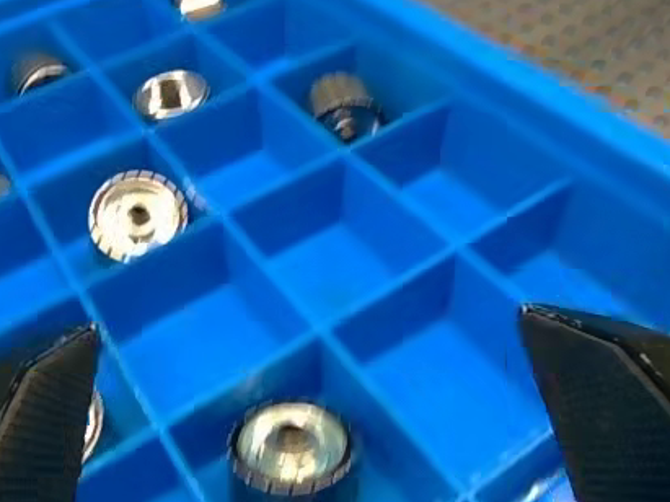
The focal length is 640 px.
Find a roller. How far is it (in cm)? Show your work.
Pixel: (287, 460)
Edge pixels: (230, 477), (357, 477)
Apparent size = 357 - 230 = 127 px
True size ~ 3.3 cm
Distance from the camera = focal length * true size / apparent size = 640 * 3.3 / 127 = 16.6 cm
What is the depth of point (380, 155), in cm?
24.3
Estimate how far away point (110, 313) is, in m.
0.22
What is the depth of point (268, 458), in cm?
17.0
